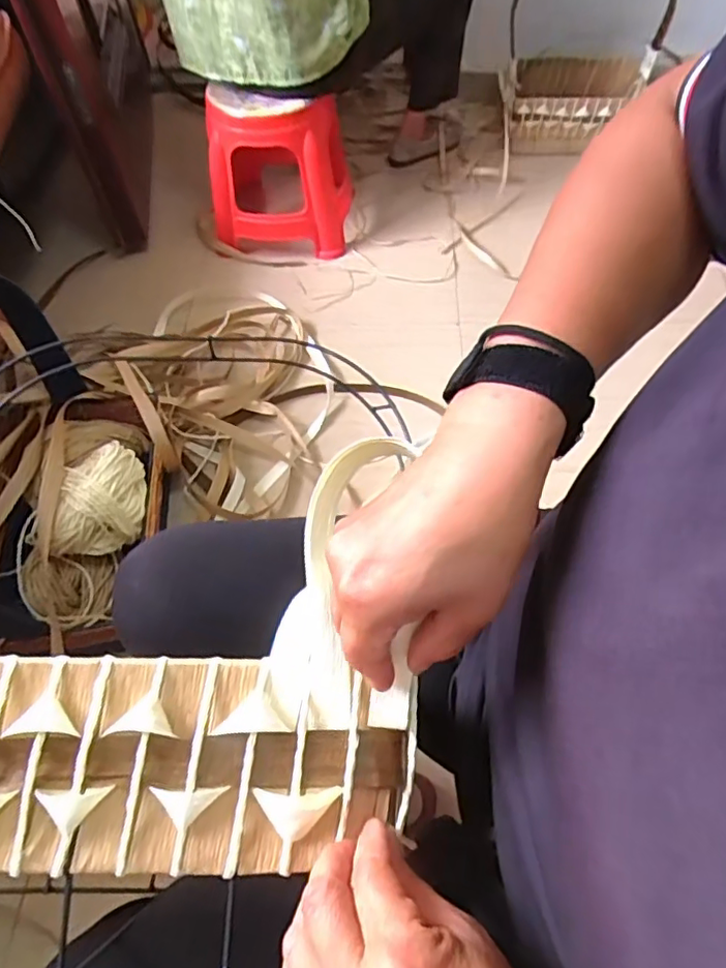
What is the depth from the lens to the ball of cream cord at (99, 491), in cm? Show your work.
Edge pixels: (112, 440), (111, 555)
Real span parallel to the image plane ≈ 16.4 cm
Span in pixels = √((112 − 111)² + (555 − 440)²) = 115 px
Focal length ≈ 600 px
Depth = focal length × real span / span in pixels = 600 × 16.4 / 115 = 85.6 cm
